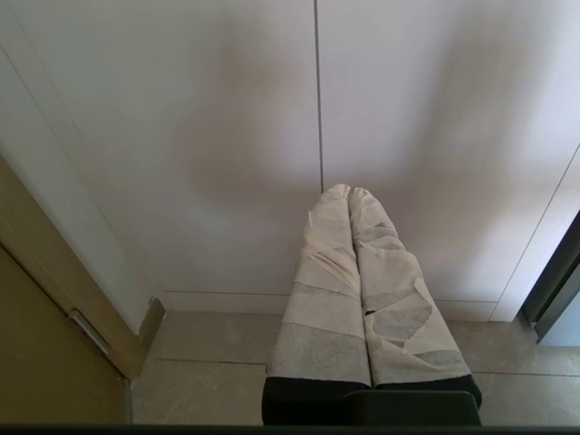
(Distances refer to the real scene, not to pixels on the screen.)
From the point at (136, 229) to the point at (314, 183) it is 44.8 centimeters.
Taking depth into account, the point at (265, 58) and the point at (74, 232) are 51.8 centimeters apart.
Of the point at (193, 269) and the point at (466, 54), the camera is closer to the point at (466, 54).
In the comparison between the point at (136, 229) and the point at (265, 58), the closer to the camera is the point at (265, 58).
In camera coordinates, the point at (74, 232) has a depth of 81.0 centimeters.
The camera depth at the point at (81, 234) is 83.3 centimeters.
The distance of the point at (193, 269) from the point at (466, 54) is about 79.2 centimeters.
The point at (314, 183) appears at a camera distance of 78.5 centimeters.
